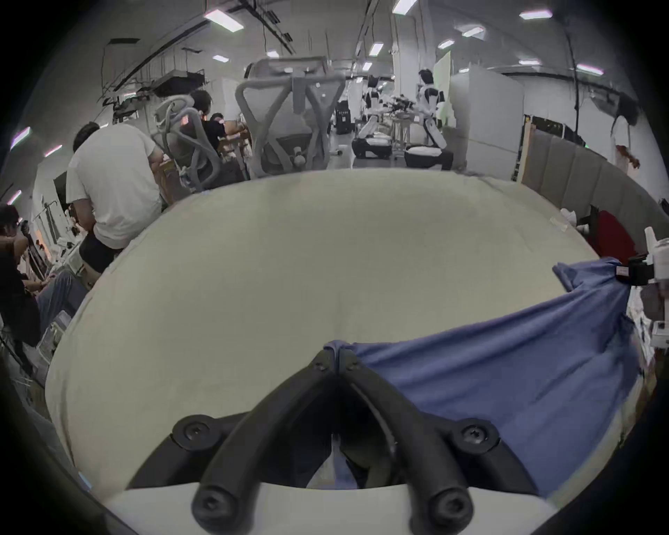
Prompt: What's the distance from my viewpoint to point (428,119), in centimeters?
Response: 201.9 centimeters.

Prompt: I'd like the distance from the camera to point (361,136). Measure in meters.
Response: 2.985 meters.

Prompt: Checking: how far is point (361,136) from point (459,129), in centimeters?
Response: 167.3 centimeters.

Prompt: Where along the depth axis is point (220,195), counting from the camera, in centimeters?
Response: 71.7 centimeters.

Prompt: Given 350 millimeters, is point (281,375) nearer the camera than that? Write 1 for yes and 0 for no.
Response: 1

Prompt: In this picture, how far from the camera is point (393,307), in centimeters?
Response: 25.2 centimeters.

